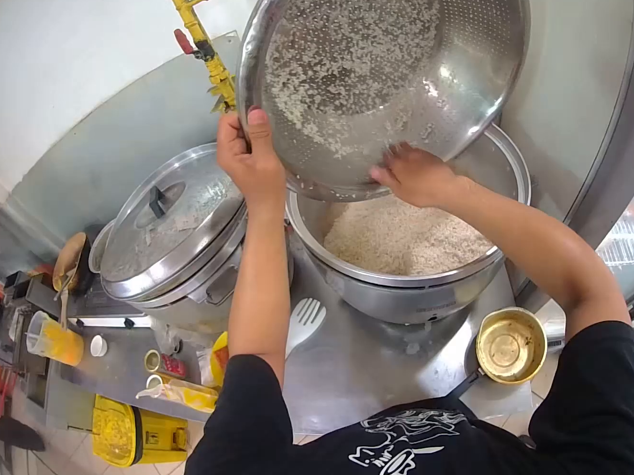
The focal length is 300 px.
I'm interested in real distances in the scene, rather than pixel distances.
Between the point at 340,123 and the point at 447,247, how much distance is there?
12.82 inches

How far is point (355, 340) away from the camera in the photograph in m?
0.779

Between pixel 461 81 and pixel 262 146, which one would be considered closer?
pixel 262 146

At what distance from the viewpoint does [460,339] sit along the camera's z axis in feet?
2.236

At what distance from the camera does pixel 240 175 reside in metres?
0.304

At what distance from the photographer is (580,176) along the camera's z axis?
360 millimetres

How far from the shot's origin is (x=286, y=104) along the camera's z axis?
0.438 m

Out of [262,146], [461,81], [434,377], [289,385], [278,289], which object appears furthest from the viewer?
[289,385]

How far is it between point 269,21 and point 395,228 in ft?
1.495

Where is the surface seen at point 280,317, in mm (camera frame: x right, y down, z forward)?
(-50, 110, 395)

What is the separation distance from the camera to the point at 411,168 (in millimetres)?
415

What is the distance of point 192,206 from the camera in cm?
52.8

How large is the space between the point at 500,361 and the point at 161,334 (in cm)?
103.0

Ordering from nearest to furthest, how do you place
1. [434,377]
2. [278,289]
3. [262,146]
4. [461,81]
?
1. [262,146]
2. [278,289]
3. [461,81]
4. [434,377]

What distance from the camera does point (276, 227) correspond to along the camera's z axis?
0.350 m

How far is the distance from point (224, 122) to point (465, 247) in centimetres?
50.6

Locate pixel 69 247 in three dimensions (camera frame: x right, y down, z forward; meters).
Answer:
(-1.288, 0.027, 1.130)

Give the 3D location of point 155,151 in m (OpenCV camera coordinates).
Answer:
(-0.521, -0.287, 0.821)

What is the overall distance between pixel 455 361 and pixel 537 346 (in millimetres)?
232

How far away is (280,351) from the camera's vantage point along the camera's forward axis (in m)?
0.408

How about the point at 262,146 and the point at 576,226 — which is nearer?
the point at 262,146

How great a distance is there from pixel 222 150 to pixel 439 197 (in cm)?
28.0

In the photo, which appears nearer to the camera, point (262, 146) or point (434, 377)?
point (262, 146)
